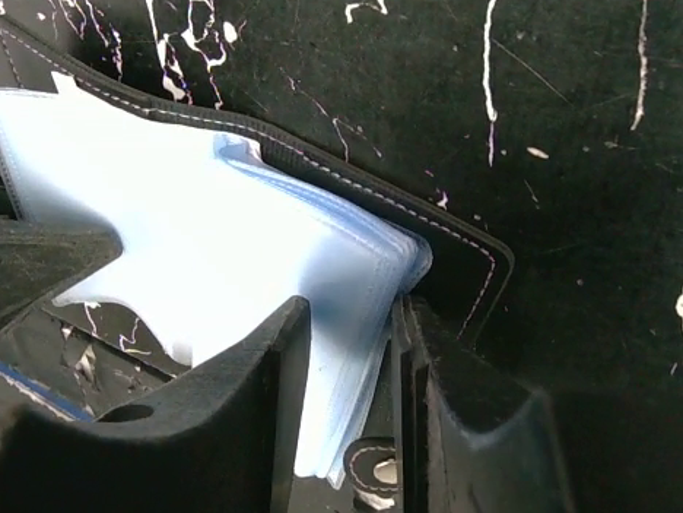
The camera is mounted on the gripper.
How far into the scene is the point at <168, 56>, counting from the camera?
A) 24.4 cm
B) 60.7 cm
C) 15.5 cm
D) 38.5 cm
C)
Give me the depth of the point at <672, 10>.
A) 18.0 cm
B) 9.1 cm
B)
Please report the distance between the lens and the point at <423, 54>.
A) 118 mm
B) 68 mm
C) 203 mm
A)
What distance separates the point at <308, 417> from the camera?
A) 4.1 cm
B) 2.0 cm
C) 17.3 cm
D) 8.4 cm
C)
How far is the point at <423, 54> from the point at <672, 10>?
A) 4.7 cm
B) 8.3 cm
A)
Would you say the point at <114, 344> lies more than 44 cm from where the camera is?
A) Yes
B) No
B)
